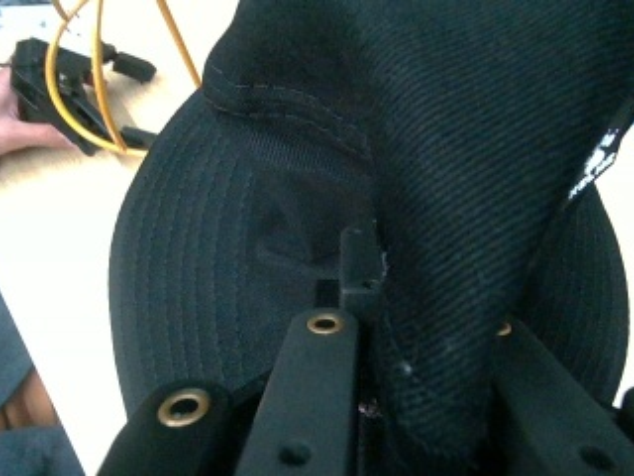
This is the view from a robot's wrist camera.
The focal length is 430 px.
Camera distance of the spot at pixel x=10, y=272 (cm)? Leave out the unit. 42
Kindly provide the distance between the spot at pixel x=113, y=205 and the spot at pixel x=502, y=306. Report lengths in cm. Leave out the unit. 45
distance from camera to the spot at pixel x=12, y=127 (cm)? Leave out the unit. 42
